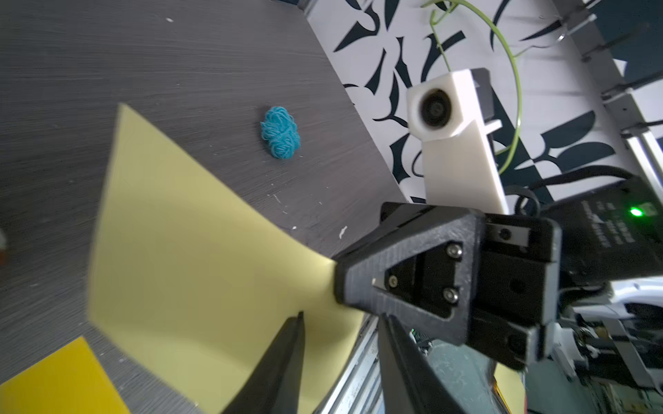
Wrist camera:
depth to the point at (612, 229) = 0.14 metres.
spatial distance the point at (425, 248) to the point at (428, 155) = 0.07 metres.
farther item, the point at (565, 69) vs the point at (180, 101) = The point at (565, 69).
the point at (428, 155) observed depth = 0.15 metres.
camera depth of the point at (102, 368) = 0.22 metres.
camera range to the point at (425, 248) = 0.11 metres.
range to the point at (532, 271) = 0.11 metres.
